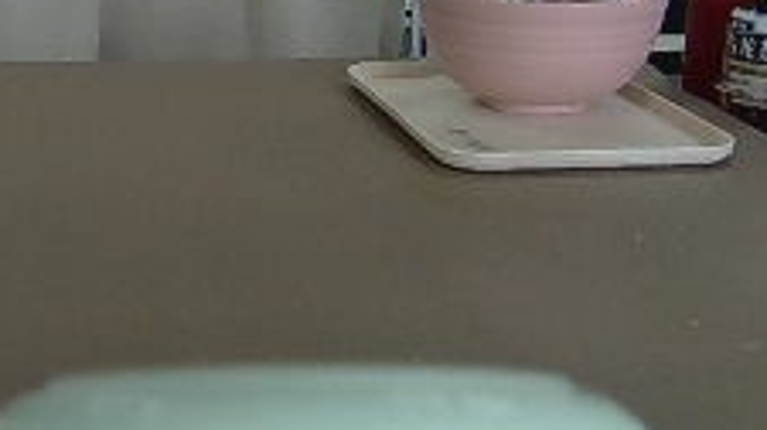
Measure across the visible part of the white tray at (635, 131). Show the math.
Actual size ~ 25.3 cm
Opposite edges: (382, 108), (731, 148)
Size in pixels = sqrt((731 - 382)**2 + (148 - 108)**2) = 351 px
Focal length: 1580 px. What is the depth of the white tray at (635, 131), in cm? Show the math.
Depth = focal length * actual size / size in pixels = 1580 * 25.3 / 351 = 113.9 cm
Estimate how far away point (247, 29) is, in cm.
201.9
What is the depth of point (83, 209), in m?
0.986
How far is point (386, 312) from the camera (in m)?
0.818
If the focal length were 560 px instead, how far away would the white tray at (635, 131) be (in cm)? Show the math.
Depth = focal length * actual size / size in pixels = 560 * 25.3 / 351 = 40.4 cm
